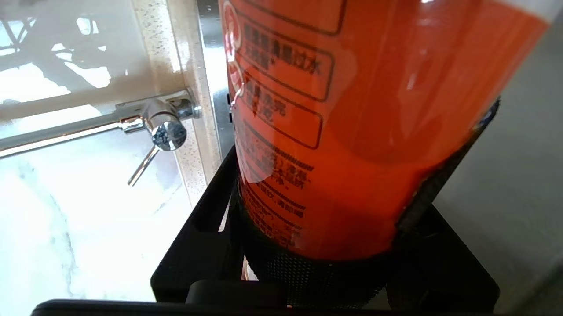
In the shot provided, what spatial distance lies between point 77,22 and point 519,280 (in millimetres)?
605

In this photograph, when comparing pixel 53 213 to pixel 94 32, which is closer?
pixel 94 32

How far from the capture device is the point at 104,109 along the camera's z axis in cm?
42.6

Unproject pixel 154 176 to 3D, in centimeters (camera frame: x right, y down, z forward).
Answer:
(-24.9, 2.7, 55.4)

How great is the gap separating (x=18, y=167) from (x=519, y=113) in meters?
0.642

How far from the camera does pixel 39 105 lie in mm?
388

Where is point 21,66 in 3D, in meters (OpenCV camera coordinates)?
(-0.334, -0.122, 0.364)

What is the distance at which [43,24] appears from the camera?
0.355 metres

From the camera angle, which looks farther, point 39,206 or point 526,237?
point 39,206

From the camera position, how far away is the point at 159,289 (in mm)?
66

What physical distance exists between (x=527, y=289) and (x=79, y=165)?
2.057ft

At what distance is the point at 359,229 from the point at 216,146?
41.4cm

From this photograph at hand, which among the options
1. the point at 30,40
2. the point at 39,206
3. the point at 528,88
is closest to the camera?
the point at 528,88

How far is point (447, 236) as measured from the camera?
0.264ft

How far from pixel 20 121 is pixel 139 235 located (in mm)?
314

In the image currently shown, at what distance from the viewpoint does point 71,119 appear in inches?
16.15

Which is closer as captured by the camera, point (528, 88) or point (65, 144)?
point (528, 88)

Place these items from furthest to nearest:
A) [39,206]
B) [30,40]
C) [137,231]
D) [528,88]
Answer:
[137,231] > [39,206] > [30,40] > [528,88]

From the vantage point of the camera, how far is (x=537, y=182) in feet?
0.889

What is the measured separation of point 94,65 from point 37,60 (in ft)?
0.203

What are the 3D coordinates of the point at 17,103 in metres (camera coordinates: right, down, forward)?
(-0.353, -0.078, 0.378)

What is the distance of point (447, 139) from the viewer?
54 millimetres

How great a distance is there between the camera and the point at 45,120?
1.305ft
